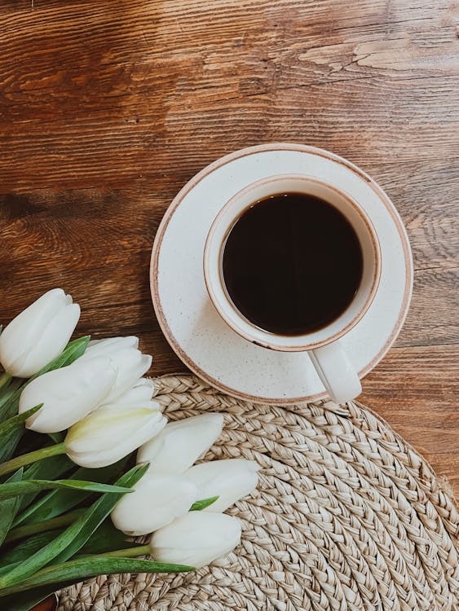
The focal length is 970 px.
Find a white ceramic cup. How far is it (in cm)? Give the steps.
Position in the image: (328, 334)
Edges: (256, 182), (350, 397)
Size in the image = √((350 − 256)² + (397 − 182)²) = 235 px
Real size ≈ 13.0 cm
Distance = focal length × real size ÷ size in the image = 970 × 13.0 ÷ 235 = 53.7 cm
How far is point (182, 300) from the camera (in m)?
0.583
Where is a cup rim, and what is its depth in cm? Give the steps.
Position in the image: (234, 307)
Edges: (214, 307), (371, 221)
Size in the image = √((371 − 214)² + (307 − 221)²) = 179 px
Real size ≈ 9.7 cm
Distance = focal length × real size ÷ size in the image = 970 × 9.7 ÷ 179 = 52.6 cm
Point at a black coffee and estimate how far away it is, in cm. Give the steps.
Position in the image: (292, 263)
Edges: (277, 333), (306, 196)
Size in the image = √((306 − 277)² + (333 − 196)²) = 140 px
Real size ≈ 8.2 cm
Distance = focal length × real size ÷ size in the image = 970 × 8.2 ÷ 140 = 56.8 cm
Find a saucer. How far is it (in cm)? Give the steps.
Position in the image: (199, 309)
Edges: (160, 324), (399, 221)
Size in the image = √((399 − 160)² + (324 − 221)²) = 260 px
Real size ≈ 15.5 cm
Distance = focal length × real size ÷ size in the image = 970 × 15.5 ÷ 260 = 57.8 cm
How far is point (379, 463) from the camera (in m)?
0.604
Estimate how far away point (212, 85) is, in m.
0.615
